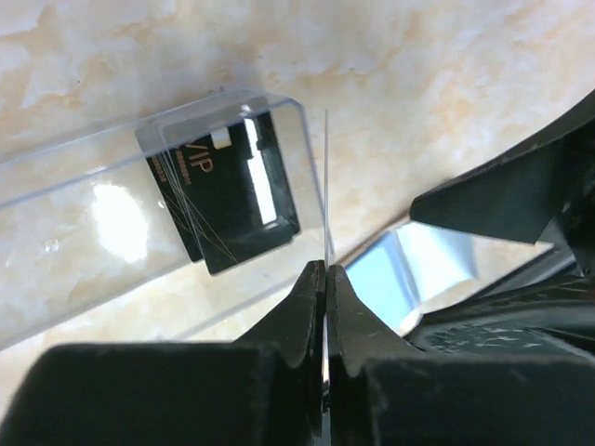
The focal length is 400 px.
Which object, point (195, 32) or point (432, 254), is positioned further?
point (432, 254)

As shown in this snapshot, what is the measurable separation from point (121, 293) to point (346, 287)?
6.89 inches

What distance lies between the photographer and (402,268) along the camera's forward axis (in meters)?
0.346

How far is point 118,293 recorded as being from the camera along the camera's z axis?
24.3 cm

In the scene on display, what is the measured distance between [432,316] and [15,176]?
198mm

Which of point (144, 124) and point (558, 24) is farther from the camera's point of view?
point (558, 24)

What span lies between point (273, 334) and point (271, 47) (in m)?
0.191

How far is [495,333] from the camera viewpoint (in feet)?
0.392

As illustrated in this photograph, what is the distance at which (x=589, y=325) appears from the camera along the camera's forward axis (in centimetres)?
10.8

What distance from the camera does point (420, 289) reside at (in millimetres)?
375

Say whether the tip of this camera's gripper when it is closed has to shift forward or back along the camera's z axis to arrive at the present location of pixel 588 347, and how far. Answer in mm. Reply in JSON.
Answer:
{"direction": "back", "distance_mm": 35}

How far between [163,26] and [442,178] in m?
0.238

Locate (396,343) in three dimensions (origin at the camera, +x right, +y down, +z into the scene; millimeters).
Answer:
(20, 24, 80)

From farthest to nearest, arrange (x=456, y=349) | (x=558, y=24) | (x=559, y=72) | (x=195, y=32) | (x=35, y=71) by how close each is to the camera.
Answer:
(x=559, y=72), (x=558, y=24), (x=195, y=32), (x=35, y=71), (x=456, y=349)

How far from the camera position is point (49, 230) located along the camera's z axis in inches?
8.40

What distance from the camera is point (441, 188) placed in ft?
0.566

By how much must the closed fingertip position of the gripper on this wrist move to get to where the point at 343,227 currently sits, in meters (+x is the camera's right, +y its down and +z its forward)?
(0.025, -0.016, 0.155)

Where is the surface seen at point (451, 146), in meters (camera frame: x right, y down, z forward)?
(0.127, -0.063, 0.323)

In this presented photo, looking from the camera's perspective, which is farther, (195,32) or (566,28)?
(566,28)

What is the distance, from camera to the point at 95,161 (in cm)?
21.0

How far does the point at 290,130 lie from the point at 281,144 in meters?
0.011

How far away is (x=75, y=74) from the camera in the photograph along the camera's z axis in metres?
0.193

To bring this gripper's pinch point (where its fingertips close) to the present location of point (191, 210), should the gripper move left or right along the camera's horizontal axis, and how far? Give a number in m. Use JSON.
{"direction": "left", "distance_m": 0.064}

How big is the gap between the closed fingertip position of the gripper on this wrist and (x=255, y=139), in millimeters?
94

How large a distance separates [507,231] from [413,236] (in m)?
0.164

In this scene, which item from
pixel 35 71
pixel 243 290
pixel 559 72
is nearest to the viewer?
pixel 35 71

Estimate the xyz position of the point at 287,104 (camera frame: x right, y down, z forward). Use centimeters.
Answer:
(-0.6, -7.2, 24.6)
